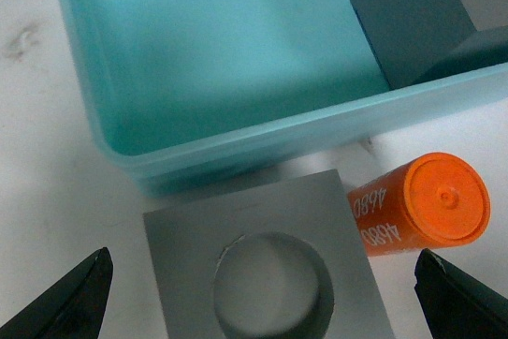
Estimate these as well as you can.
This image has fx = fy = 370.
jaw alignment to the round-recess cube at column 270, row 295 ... Right by 11 millimetres, down by 48 millimetres
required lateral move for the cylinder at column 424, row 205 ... Right
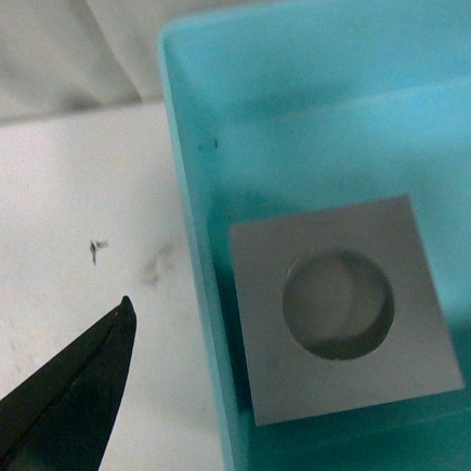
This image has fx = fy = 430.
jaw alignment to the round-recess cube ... Right by 30 millimetres, down by 70 millimetres
